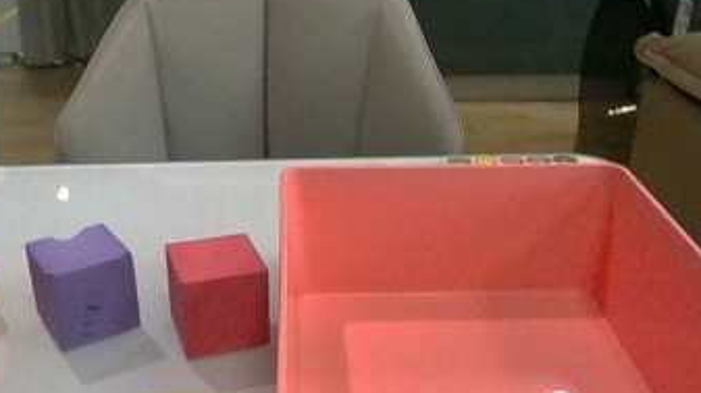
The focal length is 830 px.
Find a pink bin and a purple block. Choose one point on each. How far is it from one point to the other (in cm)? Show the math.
Pink bin: pixel (523, 367), depth: about 54.9 cm
Purple block: pixel (84, 277), depth: about 56.1 cm
Gap across the image: about 30.0 cm
Depth gap = 56.1 - 54.9 = 1.2 cm
Total distance = sqrt(gap across the image^2 + depth gap^2) = sqrt(30.0^2 + 1.2^2) = 30.0 cm
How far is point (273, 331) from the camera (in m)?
0.591
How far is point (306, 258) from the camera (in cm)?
61.7
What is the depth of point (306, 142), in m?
1.084
